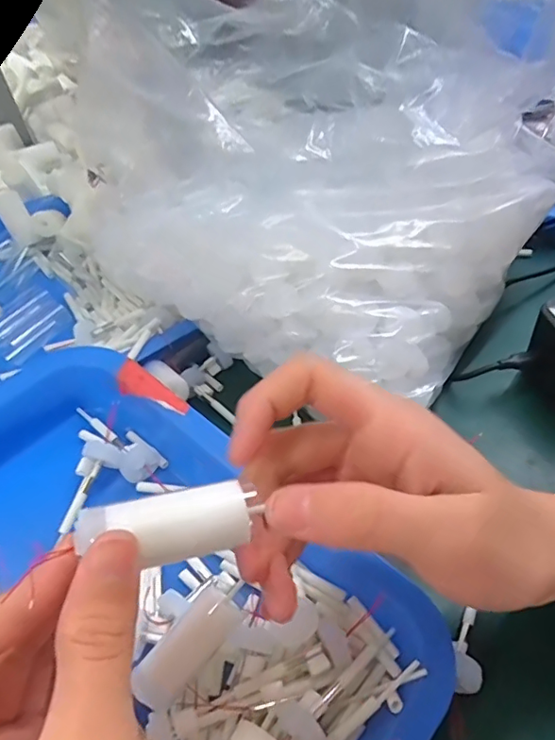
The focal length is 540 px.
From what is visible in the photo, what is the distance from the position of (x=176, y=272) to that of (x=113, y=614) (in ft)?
0.81

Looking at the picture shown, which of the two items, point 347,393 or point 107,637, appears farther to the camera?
point 347,393

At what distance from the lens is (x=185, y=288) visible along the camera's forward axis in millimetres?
341

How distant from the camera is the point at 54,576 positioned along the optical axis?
0.14 m

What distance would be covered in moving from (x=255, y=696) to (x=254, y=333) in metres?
0.19

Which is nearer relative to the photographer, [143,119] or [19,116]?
[143,119]

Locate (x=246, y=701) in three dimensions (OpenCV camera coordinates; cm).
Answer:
(-1.2, 13.2, 20.5)

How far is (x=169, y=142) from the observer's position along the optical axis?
1.293 feet

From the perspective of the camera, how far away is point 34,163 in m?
0.57

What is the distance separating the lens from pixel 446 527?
5.71 inches

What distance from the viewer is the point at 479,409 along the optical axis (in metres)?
0.33

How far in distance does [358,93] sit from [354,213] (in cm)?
14.3

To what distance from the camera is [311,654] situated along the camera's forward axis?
213 millimetres

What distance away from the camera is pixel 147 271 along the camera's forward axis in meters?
0.36

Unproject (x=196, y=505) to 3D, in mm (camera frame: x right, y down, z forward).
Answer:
(-23, 40, 155)

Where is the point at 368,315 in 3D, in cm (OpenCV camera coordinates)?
(5.1, -2.9, 29.8)

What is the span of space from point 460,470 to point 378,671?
11.0cm

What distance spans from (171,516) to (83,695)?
0.156 feet

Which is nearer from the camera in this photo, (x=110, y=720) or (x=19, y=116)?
(x=110, y=720)

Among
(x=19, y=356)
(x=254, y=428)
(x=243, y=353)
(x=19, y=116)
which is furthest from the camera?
(x=19, y=116)

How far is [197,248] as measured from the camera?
337mm

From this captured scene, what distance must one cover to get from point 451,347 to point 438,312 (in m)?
0.03

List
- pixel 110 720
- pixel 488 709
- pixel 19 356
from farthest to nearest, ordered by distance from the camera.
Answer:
pixel 19 356 → pixel 488 709 → pixel 110 720
